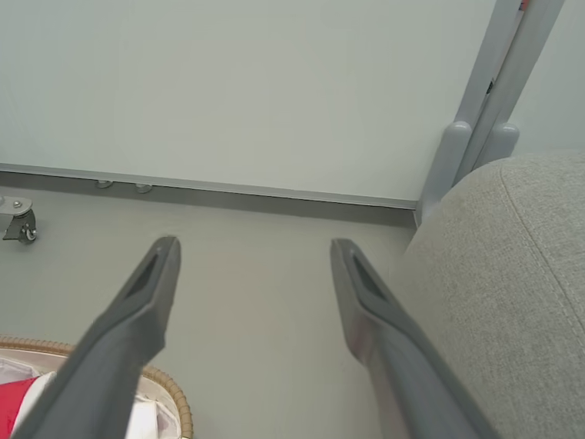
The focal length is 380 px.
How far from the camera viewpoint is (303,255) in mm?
697

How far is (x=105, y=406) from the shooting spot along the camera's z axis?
0.062 meters

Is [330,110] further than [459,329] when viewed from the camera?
Yes

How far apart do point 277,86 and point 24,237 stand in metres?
0.534

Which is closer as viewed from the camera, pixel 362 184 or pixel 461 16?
pixel 461 16

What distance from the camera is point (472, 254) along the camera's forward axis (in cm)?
32.0

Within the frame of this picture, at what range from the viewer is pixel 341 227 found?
0.758m

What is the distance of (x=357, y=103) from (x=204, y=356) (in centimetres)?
44.5

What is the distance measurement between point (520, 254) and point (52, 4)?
0.664 metres

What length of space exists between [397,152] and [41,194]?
74.2 cm

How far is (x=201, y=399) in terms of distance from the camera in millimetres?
490

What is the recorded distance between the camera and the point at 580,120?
603 millimetres

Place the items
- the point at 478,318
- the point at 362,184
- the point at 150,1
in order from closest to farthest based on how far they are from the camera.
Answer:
the point at 478,318 → the point at 150,1 → the point at 362,184

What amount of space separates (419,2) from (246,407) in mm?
573

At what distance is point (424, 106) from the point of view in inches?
23.58

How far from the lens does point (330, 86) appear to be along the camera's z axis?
1.911 feet

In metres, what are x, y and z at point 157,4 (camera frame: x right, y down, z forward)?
(-0.191, -0.308, 0.514)

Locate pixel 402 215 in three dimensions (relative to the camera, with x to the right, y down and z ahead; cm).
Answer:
(21.8, -0.8, 79.7)

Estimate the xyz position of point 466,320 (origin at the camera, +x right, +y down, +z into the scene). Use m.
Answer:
(0.126, 0.074, 0.296)

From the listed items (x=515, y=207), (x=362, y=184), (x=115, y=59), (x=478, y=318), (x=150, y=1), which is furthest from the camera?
(x=362, y=184)

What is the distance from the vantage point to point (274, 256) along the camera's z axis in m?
0.691

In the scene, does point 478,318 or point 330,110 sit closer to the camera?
point 478,318

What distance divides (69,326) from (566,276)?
0.609 metres
